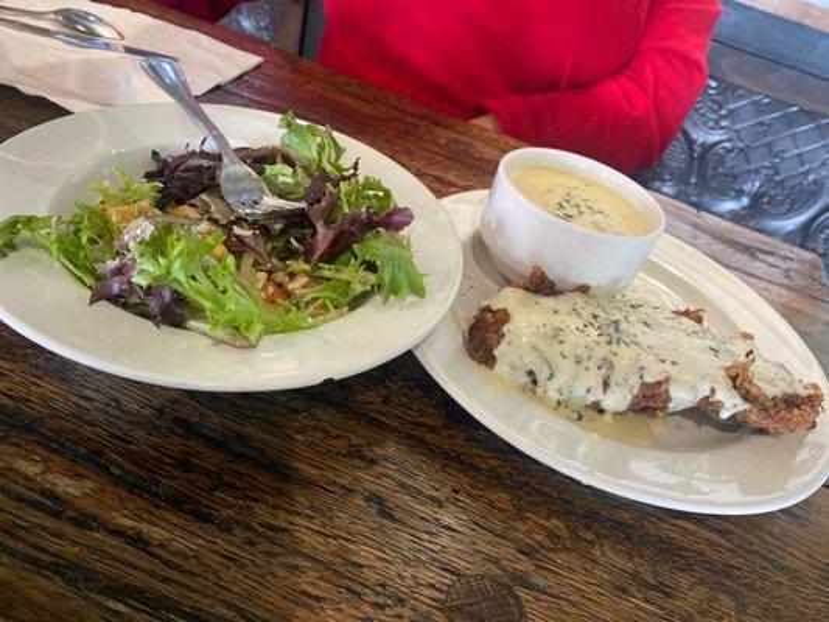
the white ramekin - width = 4.0 in
